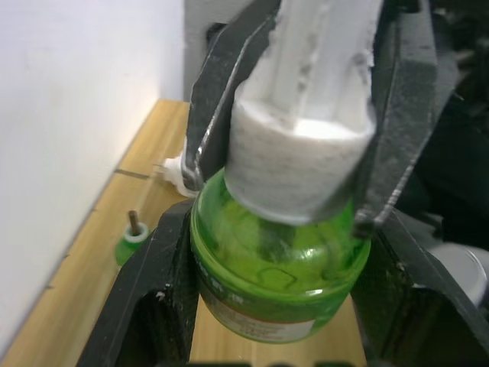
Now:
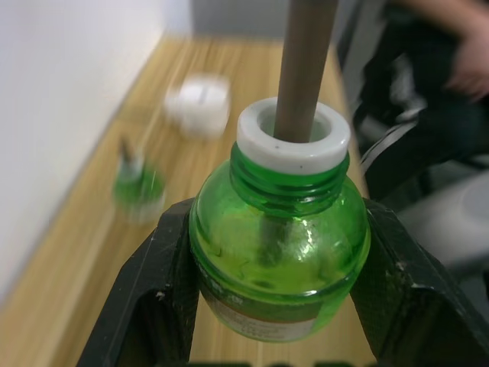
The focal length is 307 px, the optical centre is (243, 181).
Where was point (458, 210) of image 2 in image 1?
hidden
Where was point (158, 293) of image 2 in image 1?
on the gripper
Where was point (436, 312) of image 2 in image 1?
on the gripper
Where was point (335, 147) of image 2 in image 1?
moved
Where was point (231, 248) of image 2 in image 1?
moved
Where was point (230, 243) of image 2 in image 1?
moved
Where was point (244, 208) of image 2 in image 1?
moved
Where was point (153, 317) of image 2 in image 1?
on the gripper
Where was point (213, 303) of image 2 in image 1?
on the gripper
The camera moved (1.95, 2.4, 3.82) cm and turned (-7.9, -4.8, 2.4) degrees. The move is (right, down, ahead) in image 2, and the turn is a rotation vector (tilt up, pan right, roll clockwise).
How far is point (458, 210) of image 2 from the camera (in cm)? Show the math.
Same point in image 1: hidden, so can't triangulate
Depth: about 33.7 cm
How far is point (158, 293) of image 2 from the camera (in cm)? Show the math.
Same point in image 1: it moves with the camera, so can't triangulate
Depth: about 5.9 cm
